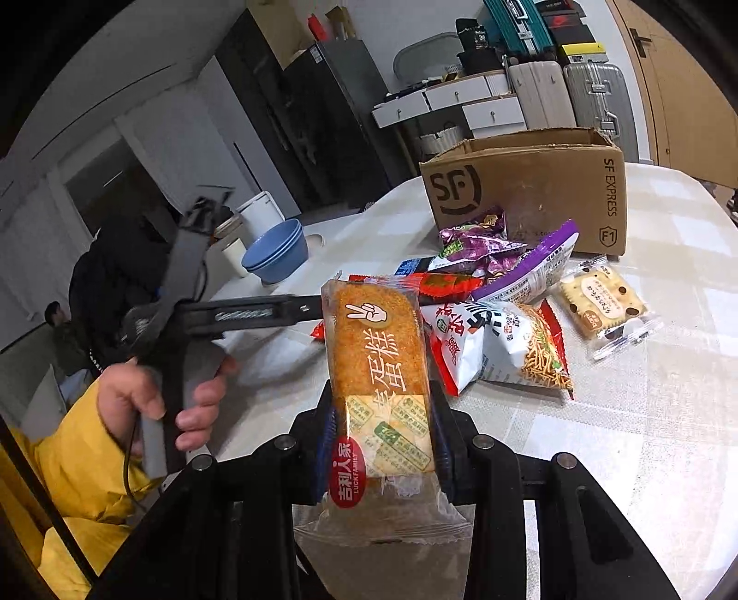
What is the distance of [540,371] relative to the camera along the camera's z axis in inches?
5.81

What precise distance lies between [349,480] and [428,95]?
2084 millimetres

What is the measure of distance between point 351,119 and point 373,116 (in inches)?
7.44

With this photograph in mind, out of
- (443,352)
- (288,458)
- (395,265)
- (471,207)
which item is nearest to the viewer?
(288,458)

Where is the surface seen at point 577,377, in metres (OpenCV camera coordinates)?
(0.147, 0.044, 0.173)

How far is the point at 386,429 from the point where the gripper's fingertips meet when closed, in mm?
37

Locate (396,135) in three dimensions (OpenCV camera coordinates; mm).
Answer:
(116, -1482, 1947)

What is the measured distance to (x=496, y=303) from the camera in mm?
178

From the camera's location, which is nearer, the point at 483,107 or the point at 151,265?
the point at 151,265

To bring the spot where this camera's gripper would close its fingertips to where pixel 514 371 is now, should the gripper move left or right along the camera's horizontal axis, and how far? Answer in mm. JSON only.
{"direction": "right", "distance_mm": 78}

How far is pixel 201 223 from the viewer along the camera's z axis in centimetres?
16.9

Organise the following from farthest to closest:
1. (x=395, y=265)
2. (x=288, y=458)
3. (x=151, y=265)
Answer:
(x=151, y=265), (x=395, y=265), (x=288, y=458)

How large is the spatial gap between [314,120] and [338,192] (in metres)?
0.809

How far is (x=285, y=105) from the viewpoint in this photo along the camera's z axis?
6.655 ft

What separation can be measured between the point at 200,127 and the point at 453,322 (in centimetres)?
417.2

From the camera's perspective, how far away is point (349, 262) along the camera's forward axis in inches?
17.19

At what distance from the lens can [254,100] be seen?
2.123 m

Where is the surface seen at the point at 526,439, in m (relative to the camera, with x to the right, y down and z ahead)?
(0.099, 0.082, 0.163)

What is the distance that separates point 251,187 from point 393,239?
372.9 centimetres

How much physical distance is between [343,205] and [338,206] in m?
0.061

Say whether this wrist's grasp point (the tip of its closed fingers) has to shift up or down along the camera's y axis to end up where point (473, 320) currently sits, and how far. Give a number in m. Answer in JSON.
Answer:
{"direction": "up", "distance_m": 0.036}

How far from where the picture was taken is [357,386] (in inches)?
3.82

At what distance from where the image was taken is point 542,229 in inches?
9.54

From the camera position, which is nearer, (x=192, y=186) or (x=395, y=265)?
(x=395, y=265)

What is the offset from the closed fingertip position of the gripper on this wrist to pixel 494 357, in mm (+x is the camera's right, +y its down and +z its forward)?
(66, -13, 30)

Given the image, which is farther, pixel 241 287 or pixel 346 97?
pixel 346 97

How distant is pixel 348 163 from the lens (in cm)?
226.2
